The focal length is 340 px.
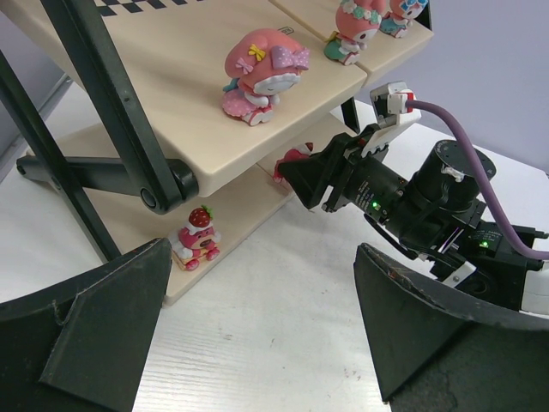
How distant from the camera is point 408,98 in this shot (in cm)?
32.3

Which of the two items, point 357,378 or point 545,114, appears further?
point 545,114

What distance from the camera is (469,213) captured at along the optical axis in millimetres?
313

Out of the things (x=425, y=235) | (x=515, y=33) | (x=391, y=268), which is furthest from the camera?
(x=515, y=33)

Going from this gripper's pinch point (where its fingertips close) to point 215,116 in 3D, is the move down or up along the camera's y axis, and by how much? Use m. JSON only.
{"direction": "up", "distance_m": 0.079}

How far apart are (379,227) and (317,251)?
0.121 m

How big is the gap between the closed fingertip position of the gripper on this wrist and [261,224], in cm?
31.3

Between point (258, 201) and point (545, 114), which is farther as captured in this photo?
point (545, 114)

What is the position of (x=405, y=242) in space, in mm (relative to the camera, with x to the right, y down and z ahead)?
(136, 34, 345)

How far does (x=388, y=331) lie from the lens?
0.346 feet

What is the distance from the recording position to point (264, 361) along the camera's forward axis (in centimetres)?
37.3

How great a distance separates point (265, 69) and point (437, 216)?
22.6 cm

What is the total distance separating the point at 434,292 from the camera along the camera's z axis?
0.089 m

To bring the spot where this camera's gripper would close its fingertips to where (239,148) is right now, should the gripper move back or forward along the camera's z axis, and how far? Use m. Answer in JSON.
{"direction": "forward", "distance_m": 0.064}

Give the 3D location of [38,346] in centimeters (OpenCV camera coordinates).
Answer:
(-4.7, 2.7, 6.6)

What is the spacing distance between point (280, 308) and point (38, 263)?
271 mm

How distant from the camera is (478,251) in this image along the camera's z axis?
0.310 metres

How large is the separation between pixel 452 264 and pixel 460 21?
1.905ft

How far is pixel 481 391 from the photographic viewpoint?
0.204 ft

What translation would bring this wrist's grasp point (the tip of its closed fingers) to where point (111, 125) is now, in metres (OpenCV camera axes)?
(-0.077, -0.060, 0.022)

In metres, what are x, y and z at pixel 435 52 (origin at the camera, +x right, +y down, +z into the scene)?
(0.347, -0.335, 0.713)

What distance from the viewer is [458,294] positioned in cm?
8.9

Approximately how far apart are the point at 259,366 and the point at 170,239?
0.170 meters

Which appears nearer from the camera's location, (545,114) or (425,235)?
(425,235)

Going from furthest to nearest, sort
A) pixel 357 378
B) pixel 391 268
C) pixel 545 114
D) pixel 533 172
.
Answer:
pixel 533 172 > pixel 545 114 > pixel 357 378 > pixel 391 268

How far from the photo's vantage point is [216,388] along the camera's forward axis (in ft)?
1.121

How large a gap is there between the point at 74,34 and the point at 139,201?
0.267 m
